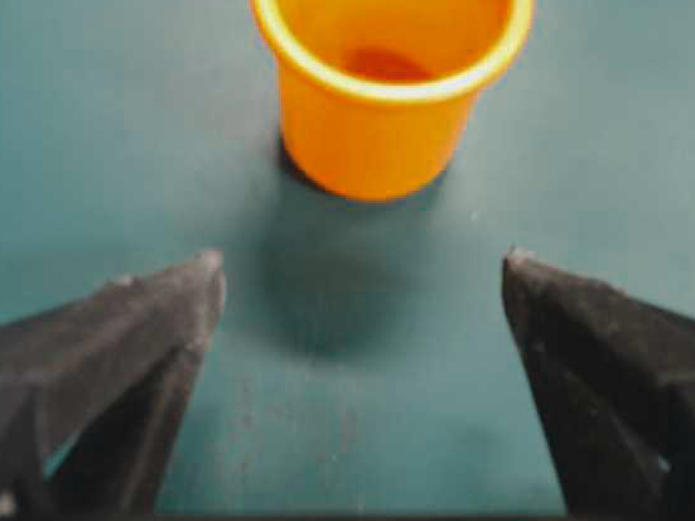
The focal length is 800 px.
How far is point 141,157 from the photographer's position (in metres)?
0.214

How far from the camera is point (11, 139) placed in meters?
0.213

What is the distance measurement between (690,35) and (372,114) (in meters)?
0.131

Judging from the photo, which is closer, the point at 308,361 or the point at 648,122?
the point at 308,361

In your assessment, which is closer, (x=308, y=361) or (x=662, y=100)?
(x=308, y=361)

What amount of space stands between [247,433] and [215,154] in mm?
75

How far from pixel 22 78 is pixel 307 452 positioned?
12.8 cm

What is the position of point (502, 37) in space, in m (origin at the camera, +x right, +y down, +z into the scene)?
(0.032, -0.046, 0.164)

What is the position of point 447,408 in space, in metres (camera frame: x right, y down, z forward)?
(0.024, 0.036, 0.196)

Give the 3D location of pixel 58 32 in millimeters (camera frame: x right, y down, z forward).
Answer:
(-82, -65, 226)

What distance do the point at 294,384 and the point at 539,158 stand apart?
0.303 ft

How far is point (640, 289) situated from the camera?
210 millimetres

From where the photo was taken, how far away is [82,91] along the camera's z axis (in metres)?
0.220

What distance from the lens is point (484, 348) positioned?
0.661ft

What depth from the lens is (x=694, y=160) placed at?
226 millimetres

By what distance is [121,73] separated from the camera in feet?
0.731

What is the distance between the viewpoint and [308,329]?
20.0 centimetres

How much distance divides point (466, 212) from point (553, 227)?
0.024m

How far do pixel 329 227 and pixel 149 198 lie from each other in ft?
0.157

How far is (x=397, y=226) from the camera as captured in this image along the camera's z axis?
212 millimetres
